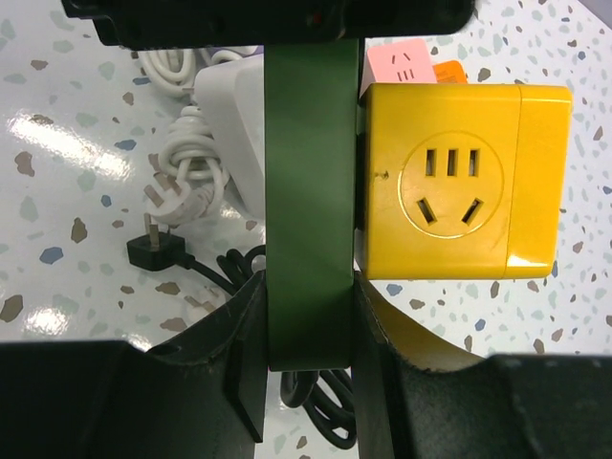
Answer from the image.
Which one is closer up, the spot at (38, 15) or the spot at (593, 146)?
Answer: the spot at (38, 15)
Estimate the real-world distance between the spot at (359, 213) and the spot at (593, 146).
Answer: 55.4 cm
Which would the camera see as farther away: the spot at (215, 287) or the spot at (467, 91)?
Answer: the spot at (215, 287)
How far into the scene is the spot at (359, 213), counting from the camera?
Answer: 12.2 cm
